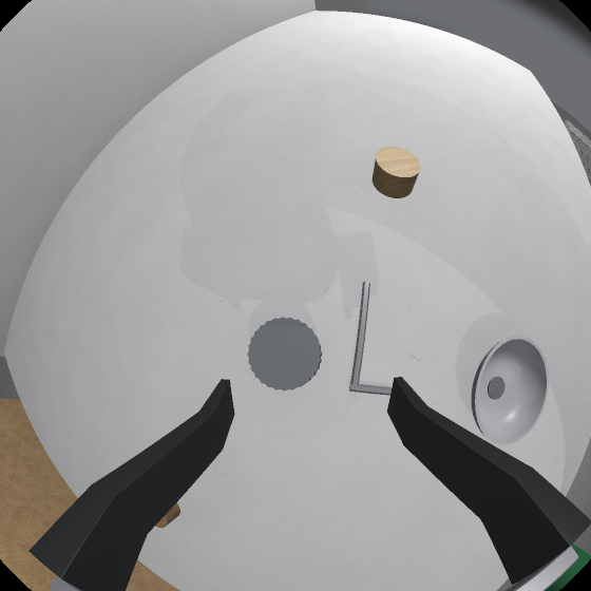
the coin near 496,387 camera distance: 15 cm
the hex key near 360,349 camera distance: 18 cm
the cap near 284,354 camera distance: 16 cm
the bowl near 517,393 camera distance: 14 cm
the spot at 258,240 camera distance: 22 cm
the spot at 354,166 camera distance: 23 cm
